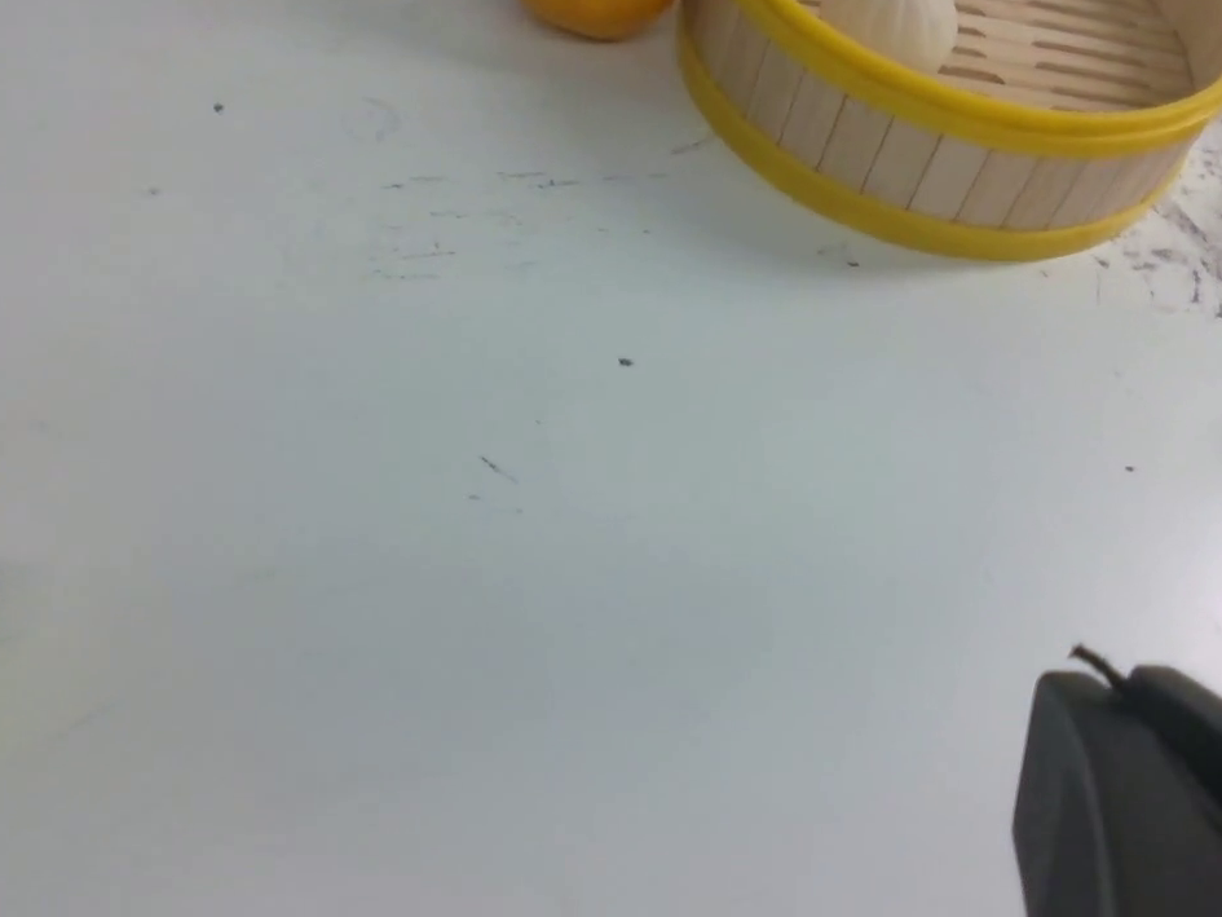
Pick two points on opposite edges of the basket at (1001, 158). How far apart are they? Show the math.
Actual span ≈ 18.0 cm
Edge pixels: (710, 122), (1207, 122)
Apparent span = 1207 − 710 = 497 px
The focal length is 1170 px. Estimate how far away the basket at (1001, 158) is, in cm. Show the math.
Depth = focal length × actual span ÷ apparent span = 1170 × 18.0 ÷ 497 = 42.4 cm
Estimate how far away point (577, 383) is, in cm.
38.0
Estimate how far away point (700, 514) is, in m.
0.360
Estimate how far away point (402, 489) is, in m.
0.347
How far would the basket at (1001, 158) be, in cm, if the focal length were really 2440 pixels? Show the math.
Depth = focal length × actual span ÷ apparent span = 2440 × 18.0 ÷ 497 = 88.4 cm
